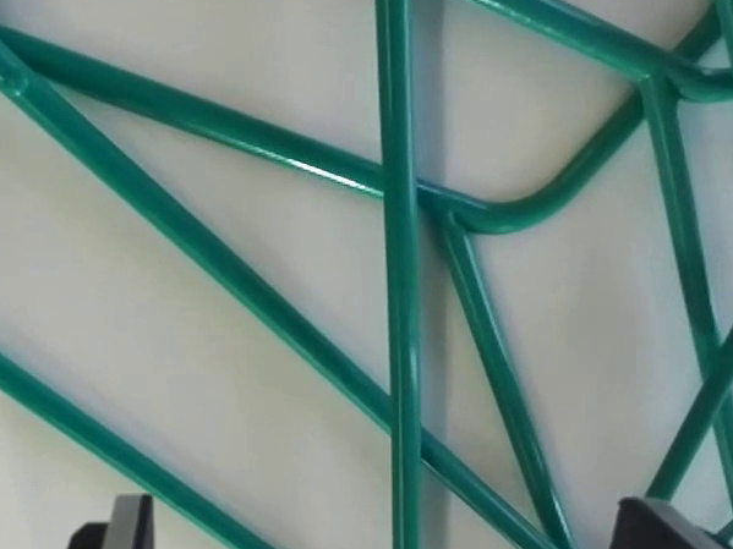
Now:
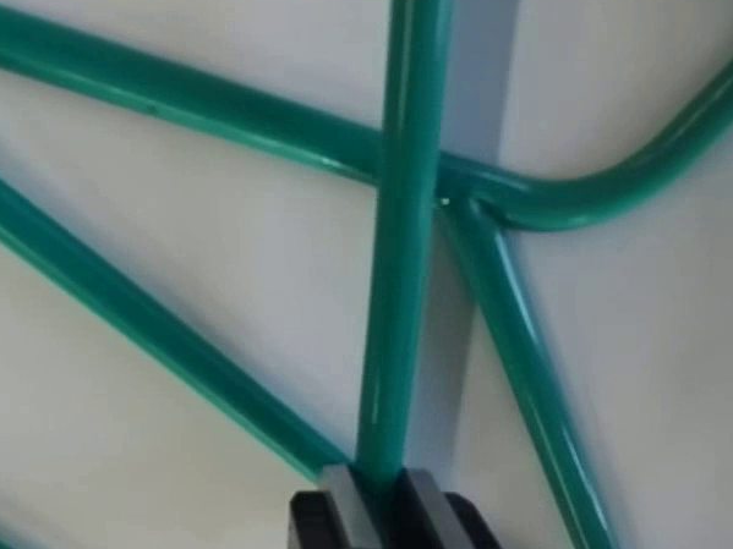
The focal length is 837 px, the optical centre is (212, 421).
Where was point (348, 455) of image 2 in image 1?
[376, 381]
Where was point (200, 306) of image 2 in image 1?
[282, 280]
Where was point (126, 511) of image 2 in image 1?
[223, 426]
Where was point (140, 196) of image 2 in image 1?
[249, 209]
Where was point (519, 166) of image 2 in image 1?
[478, 194]
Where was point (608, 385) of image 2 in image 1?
[534, 335]
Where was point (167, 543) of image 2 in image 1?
[248, 450]
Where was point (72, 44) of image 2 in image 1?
[220, 115]
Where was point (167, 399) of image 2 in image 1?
[256, 344]
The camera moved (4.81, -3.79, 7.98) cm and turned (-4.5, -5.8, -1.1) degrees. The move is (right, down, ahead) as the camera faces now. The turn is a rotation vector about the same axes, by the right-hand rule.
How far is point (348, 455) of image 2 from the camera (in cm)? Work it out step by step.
Match in image 1: (376, 381)
Lens distortion: small
Without the rotation = (376, 381) rotated by (4.5, 5.8, 1.1) degrees = (469, 317)
Parallax in y = 317 − 455 = -138 px
Pixels from centre = 317 − 421 = -104 px
Depth = (focal length × move down − pixels from centre × move ahead) / parallax = (837 × (-3.79) − (-104) × 7.98) / (-138) = (-3172.23 − (-829.92)) / (-138) = -2342.31 / (-138) = 17.0 cm
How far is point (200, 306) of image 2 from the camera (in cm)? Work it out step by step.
Match in image 1: (282, 280)
Lens distortion: small
Without the rotation = (282, 280) rotated by (4.5, 5.8, 1.1) degrees = (374, 211)
Parallax in x = 374 − 200 = 174 px
Pixels from centre = 374 − 212 = 162 px
Depth = (focal length × move right − pixels from centre × move ahead) / parallax = (837 × 4.81 − 162 × 7.98) / 174 = (4025.97 − 1292.76) / 174 = 2733.21 / 174 = 15.7 cm
